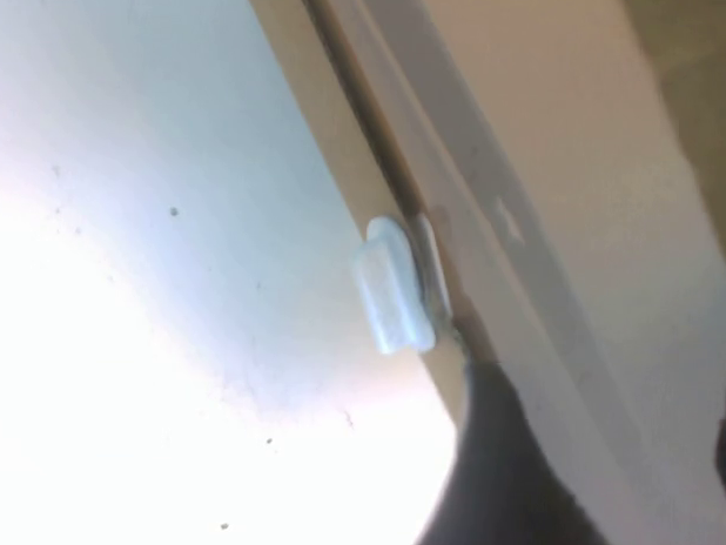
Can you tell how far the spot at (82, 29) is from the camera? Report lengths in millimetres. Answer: 286 millimetres
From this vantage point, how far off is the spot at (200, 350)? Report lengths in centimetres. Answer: 28.5 centimetres
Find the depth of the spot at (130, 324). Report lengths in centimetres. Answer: 27.2 centimetres
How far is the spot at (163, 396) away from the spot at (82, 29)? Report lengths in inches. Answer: 5.9 inches
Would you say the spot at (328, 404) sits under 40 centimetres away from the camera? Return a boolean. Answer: true
